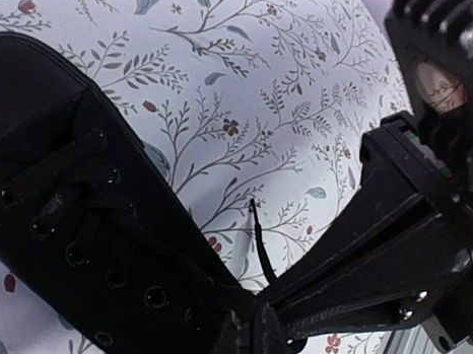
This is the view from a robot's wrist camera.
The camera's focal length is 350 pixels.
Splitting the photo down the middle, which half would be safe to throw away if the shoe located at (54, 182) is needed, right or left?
Right

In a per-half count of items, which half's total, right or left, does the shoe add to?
Left

